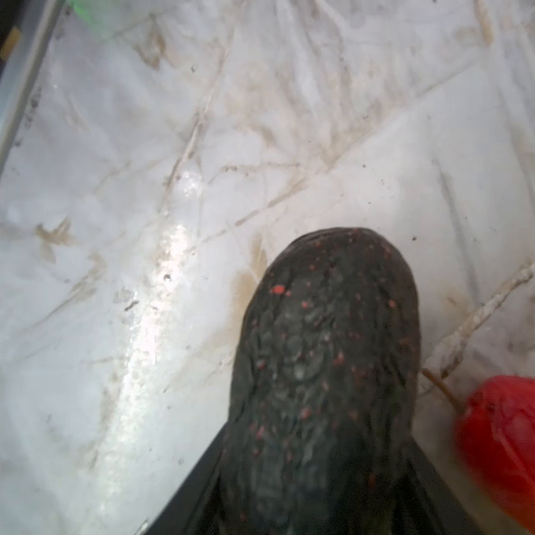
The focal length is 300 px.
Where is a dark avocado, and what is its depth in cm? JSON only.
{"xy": [317, 430], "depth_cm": 5.8}
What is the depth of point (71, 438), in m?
0.101
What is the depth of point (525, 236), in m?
0.125
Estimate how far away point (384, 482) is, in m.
0.063
